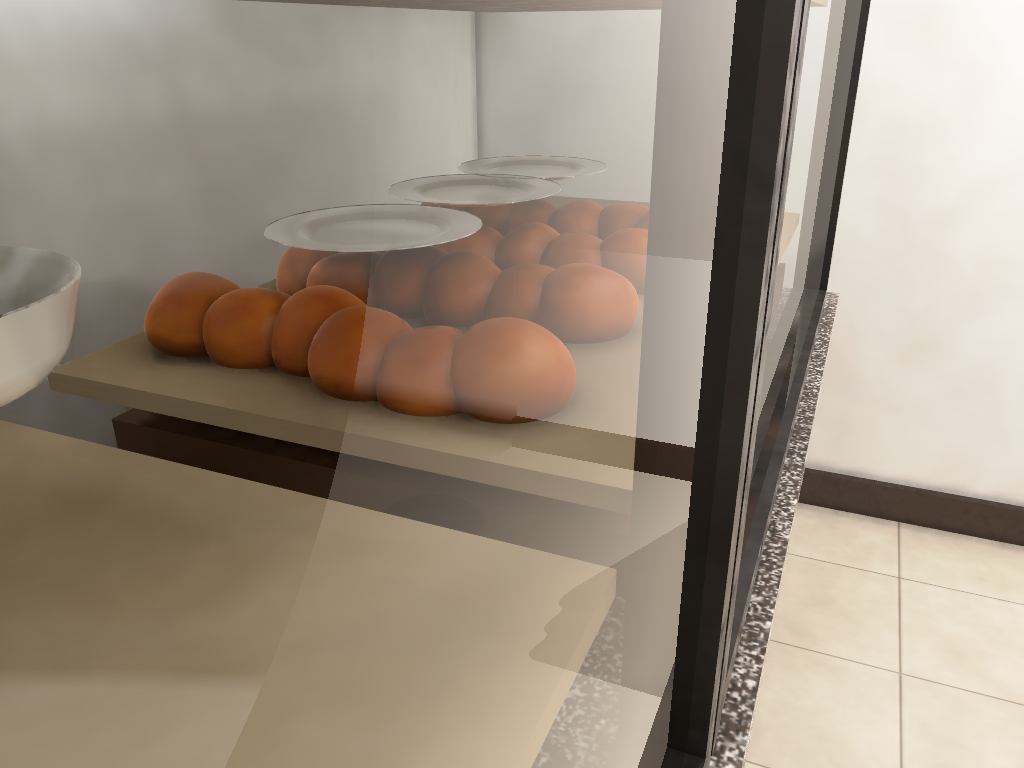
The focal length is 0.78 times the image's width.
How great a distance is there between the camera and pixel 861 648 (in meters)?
2.10

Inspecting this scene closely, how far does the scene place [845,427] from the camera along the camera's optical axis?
2.63m

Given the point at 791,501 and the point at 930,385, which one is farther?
the point at 930,385

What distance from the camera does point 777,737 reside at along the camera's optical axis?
184.0 cm

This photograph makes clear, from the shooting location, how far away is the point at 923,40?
7.107 feet

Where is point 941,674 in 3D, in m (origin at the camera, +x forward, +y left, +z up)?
(2.017, -1.063, -0.719)

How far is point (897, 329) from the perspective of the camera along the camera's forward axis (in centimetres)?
245.8

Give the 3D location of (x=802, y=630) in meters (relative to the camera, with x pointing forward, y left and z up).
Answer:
(2.168, -0.773, -0.656)

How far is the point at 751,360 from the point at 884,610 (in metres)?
2.05

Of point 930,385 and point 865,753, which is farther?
point 930,385

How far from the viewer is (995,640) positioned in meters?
2.13

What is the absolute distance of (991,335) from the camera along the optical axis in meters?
2.36

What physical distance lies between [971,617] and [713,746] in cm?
189.5

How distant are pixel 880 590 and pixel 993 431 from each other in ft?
2.02

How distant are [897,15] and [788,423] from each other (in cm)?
157.3

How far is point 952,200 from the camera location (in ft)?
7.47

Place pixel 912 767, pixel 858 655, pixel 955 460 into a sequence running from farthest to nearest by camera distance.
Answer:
1. pixel 955 460
2. pixel 858 655
3. pixel 912 767

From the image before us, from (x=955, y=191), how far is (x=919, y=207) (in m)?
0.10

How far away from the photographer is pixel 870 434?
260.7 cm

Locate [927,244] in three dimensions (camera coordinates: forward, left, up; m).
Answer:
(2.341, -1.194, 0.401)

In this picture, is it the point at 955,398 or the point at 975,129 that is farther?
the point at 955,398

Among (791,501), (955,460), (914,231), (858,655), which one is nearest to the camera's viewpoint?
(791,501)

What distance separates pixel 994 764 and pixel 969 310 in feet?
4.03
